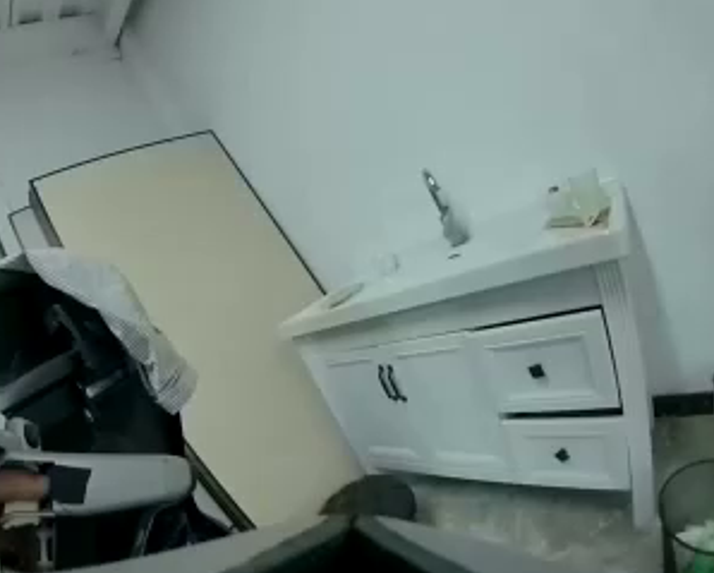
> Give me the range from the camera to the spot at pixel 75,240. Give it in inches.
approx. 45.7 in
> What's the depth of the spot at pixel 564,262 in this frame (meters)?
approx. 0.576 m
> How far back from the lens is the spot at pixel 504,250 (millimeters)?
approx. 875 mm
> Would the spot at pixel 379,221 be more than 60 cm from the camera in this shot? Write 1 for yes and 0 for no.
1
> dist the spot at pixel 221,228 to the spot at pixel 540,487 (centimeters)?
approx. 158.5 cm
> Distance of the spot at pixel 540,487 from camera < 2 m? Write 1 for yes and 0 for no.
1
